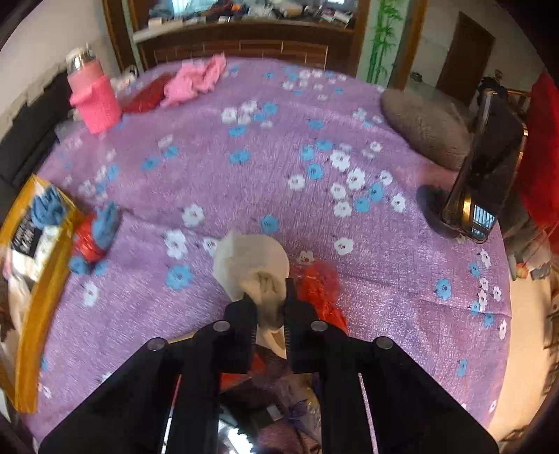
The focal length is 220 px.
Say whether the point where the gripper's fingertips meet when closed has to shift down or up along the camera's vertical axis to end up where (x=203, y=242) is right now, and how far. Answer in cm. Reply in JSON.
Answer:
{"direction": "up", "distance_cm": 2.6}

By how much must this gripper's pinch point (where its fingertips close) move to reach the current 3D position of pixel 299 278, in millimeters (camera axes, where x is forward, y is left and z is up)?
(20, -20, 2)

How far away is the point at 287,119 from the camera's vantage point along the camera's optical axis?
276 millimetres

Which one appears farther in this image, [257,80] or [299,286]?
[257,80]

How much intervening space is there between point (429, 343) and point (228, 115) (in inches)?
14.54

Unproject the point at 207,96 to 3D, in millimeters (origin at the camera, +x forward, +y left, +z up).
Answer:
(313, 106, 231)

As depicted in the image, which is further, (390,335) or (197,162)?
(197,162)

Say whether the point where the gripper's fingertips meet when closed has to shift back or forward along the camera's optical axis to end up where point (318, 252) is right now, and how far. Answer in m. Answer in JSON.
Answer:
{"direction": "forward", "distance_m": 0.053}

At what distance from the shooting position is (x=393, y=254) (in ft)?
0.588

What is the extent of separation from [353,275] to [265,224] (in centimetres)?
9.0

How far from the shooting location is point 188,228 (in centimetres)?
19.1

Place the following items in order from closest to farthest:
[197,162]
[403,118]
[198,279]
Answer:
1. [198,279]
2. [197,162]
3. [403,118]

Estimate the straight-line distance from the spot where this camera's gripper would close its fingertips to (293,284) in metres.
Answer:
0.022

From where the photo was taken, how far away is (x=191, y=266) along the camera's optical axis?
0.566 ft

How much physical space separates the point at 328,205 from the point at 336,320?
4.45 inches

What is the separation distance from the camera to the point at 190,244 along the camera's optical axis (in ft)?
0.595

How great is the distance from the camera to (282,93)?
316mm

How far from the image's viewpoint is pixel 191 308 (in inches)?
6.16

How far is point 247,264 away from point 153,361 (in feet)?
0.239

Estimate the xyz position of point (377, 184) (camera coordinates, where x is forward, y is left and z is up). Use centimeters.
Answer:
(21.9, -12.4, 5.1)

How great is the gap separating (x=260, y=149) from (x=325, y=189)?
3.56 inches

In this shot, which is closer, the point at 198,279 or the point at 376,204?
the point at 198,279

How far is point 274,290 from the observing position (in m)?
0.108

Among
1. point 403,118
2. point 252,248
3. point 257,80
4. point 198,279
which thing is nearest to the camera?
point 252,248

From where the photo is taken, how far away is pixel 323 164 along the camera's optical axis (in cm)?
23.2

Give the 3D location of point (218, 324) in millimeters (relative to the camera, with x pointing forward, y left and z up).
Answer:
(79, 20, -38)

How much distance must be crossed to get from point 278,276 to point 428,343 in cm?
16.2
